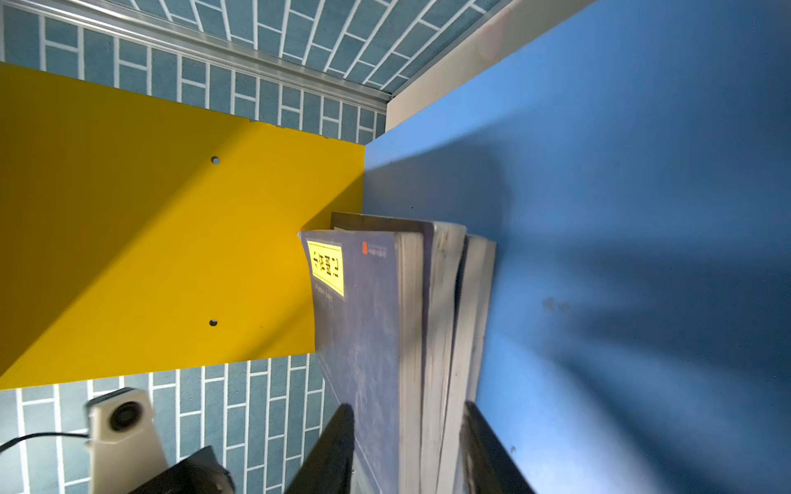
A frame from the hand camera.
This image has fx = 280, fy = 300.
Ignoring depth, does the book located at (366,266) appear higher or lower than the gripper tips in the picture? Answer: Higher.
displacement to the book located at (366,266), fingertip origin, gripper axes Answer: Left: 0.6 inches, then up: 0.9 inches, then forward: 2.3 inches.
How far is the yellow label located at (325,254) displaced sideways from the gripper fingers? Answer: Left: 2.2 inches.
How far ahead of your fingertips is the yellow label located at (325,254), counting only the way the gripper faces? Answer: 5.0 inches.
